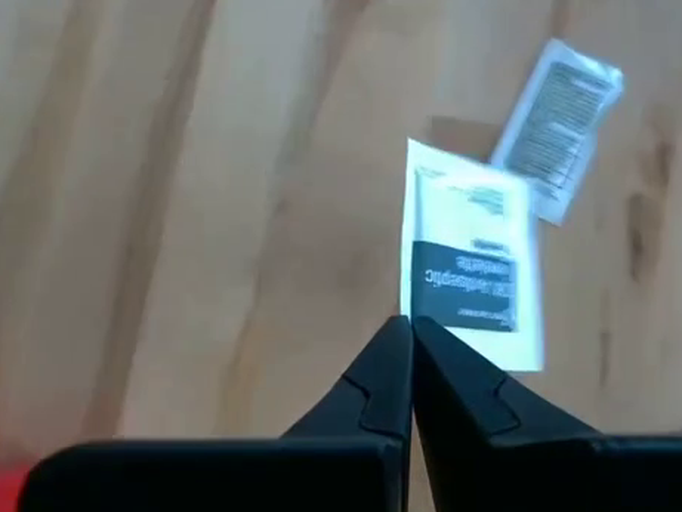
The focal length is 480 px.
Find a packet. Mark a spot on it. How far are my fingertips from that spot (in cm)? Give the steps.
Where the fingertips would meet: pixel (418, 334), depth ≈ 10.9 cm
Packet: pixel (573, 91), depth ≈ 17.1 cm
Ahead = object depth - fingertip depth = 17.1 - 10.9 = 6.2 cm
Right of the fingertips ≈ 6.2 cm
Down from the fingertips ≈ -7.6 cm
Total distance = sqrt(ahead^2 + right^2 + down^2) = sqrt(6.2^2 + 6.2^2 + (-7.6)^2) = 11.6 cm
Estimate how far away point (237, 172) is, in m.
0.172
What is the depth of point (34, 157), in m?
0.175
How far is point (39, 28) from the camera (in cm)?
18.1
